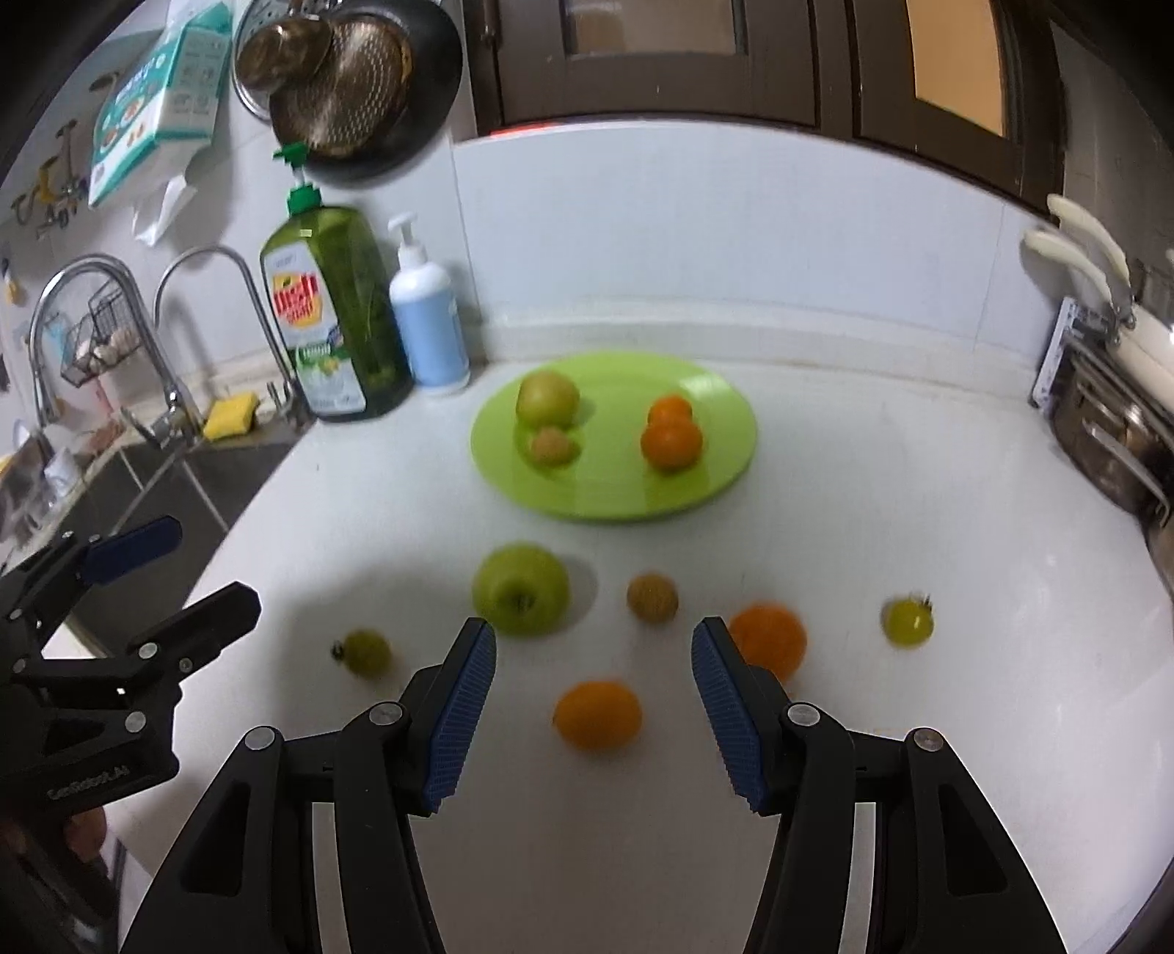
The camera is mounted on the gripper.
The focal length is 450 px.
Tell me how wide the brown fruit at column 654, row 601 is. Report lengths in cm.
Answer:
2.7 cm
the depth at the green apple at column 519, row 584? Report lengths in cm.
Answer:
21.2 cm
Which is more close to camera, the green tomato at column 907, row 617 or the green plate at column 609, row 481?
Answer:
the green tomato
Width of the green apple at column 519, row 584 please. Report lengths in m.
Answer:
0.048 m
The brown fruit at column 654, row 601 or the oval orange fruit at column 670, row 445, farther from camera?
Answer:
the oval orange fruit
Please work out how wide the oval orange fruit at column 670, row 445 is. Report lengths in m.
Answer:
0.041 m
